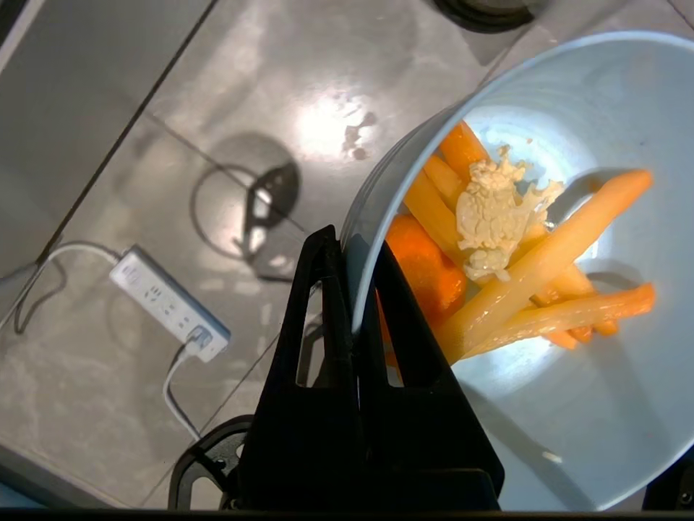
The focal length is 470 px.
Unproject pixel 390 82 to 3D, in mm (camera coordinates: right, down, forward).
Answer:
(62, -262, 701)

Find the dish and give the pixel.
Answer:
(600, 405)

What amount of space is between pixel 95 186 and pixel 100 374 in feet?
1.032

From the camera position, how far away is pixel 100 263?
700mm

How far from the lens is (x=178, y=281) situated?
72.7 centimetres

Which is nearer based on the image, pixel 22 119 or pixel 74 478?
pixel 22 119

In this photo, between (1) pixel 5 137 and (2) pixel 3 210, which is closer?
(1) pixel 5 137

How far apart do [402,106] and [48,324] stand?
2.145 feet

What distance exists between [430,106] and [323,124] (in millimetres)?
164

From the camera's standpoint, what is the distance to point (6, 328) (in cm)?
70.6

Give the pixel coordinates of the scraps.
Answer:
(536, 268)

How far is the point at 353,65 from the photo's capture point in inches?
27.00

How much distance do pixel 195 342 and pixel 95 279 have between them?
190mm

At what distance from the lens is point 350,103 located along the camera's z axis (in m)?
0.699

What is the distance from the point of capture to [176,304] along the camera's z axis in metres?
0.708

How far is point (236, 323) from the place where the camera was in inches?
29.99

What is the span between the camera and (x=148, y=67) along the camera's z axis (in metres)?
0.506

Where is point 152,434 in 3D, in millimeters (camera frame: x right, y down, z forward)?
(-344, 307, 793)
